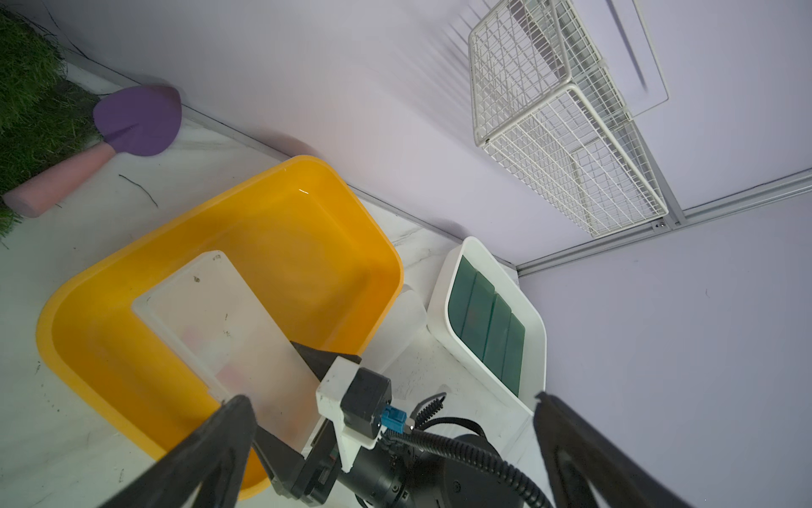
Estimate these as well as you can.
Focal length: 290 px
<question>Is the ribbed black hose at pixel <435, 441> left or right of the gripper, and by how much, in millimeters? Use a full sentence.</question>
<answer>The TCP must translate sideways to align with the ribbed black hose at pixel <435, 441>, by 24 millimeters to the right.</answer>
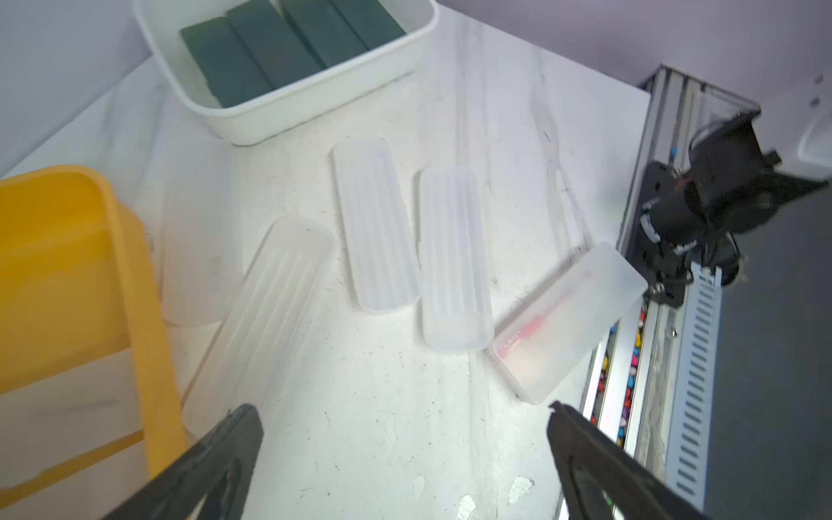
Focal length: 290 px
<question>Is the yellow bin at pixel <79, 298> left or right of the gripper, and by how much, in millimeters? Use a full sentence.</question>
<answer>The TCP must translate sideways to align with the yellow bin at pixel <79, 298>, by 340 millimeters to the left.</answer>
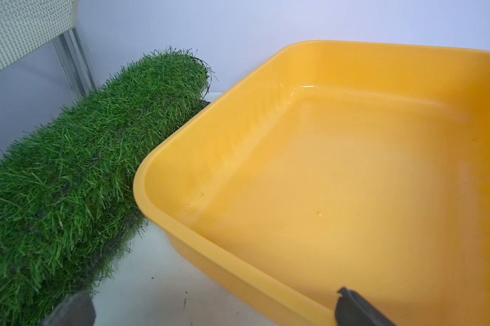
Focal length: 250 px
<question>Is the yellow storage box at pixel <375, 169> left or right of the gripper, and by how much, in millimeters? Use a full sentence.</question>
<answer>The TCP must translate sideways to align with the yellow storage box at pixel <375, 169>, by 168 millimeters to the right.</answer>
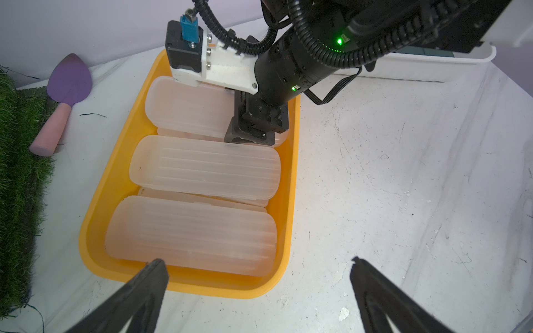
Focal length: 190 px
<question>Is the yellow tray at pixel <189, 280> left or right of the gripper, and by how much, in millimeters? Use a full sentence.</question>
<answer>The TCP must translate sideways to align with the yellow tray at pixel <189, 280>, by 82 millimeters to the left.</answer>
